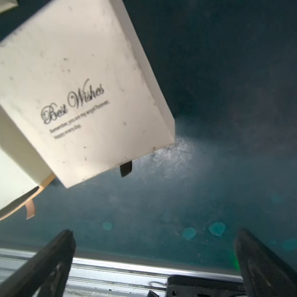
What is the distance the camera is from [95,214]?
0.17 metres

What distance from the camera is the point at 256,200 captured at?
15.0 cm

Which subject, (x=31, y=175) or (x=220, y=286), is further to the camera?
(x=220, y=286)

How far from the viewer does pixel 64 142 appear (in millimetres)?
88

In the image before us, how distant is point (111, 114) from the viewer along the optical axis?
80 millimetres

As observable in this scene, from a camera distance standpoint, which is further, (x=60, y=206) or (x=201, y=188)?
(x=60, y=206)

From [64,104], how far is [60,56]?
0.02 meters

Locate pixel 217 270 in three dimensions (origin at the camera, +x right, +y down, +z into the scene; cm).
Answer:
(8.1, 13.5, 19.8)

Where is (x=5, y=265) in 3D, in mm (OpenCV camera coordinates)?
(-198, 150, 230)

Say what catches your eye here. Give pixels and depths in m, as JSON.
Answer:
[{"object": "small box", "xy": [73, 103], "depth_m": 0.080}]

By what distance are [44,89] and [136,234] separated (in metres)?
0.16

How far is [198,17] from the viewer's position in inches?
3.86

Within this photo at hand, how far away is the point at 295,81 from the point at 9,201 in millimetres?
216

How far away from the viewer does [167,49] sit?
4.17 inches

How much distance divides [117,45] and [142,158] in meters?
0.09

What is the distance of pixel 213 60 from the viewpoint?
10.7 centimetres

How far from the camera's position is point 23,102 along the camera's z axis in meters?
0.08

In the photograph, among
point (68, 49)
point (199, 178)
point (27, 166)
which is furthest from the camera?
point (199, 178)
